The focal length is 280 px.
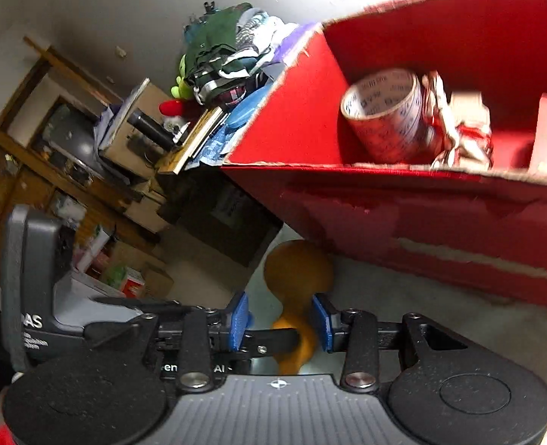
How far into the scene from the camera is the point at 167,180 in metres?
1.107

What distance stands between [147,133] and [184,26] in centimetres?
45.9

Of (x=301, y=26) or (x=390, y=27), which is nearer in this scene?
(x=390, y=27)

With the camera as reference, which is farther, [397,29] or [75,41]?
[75,41]

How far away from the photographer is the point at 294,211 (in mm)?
189

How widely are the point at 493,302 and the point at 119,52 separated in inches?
68.81

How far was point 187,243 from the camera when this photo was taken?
205.8 cm

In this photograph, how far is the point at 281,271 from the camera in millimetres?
219

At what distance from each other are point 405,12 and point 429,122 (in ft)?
0.325

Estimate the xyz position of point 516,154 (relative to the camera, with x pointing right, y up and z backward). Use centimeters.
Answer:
(20.3, 5.9, -16.6)

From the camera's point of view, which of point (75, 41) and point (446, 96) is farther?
point (75, 41)

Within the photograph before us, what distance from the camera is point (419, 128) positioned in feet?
0.709

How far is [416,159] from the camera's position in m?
0.235

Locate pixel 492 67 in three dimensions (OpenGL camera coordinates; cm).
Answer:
(18.7, 13.5, -16.0)

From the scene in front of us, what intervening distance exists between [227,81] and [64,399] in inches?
26.95

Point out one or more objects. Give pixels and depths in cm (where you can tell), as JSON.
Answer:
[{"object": "box", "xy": [430, 217], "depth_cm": 10.7}, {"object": "crumpled ribbon", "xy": [457, 133], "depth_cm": 17.4}, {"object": "tape roll", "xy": [385, 110]}]

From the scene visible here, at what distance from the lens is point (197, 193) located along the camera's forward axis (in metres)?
1.231

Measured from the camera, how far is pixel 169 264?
6.807 feet
